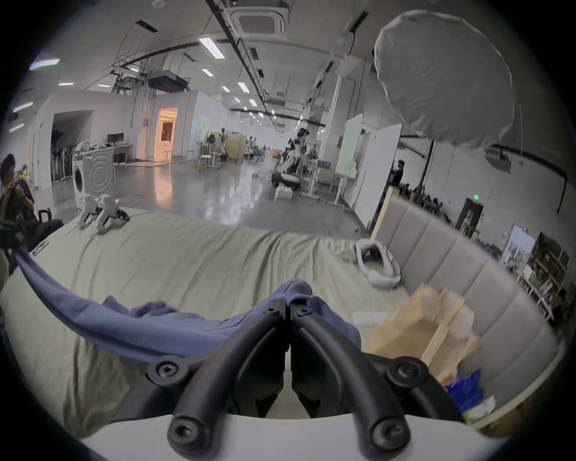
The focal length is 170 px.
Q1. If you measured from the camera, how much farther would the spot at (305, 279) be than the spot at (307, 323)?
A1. 0.54m

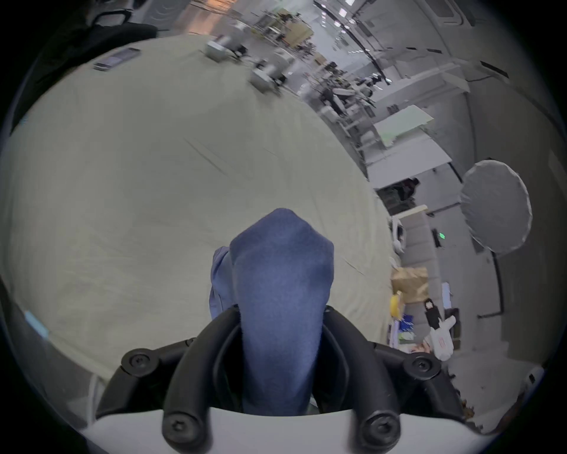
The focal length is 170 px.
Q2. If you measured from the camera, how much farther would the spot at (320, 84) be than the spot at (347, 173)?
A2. 3.05m

